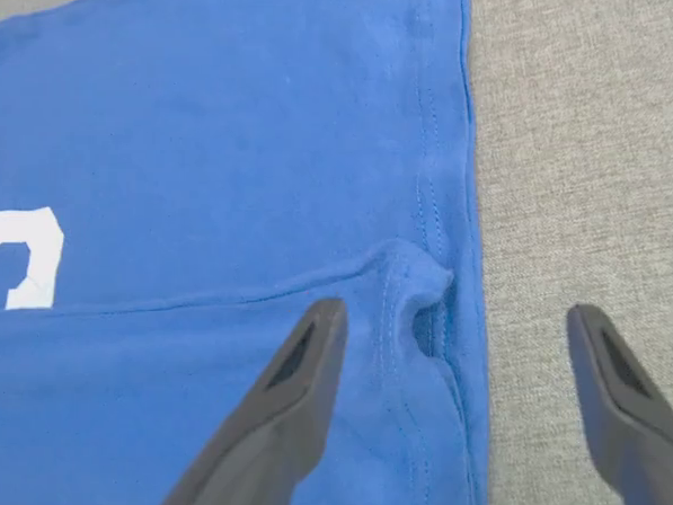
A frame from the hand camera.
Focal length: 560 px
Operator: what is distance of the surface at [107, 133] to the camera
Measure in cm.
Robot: 27.1 centimetres
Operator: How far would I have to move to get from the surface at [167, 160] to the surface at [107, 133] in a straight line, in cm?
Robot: 4.3 centimetres
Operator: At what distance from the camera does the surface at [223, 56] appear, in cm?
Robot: 25.6 centimetres
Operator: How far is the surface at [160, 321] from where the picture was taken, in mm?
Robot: 220 millimetres
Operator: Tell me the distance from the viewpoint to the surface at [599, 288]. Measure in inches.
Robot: 6.0 inches
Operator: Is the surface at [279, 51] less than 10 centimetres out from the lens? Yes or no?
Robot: no
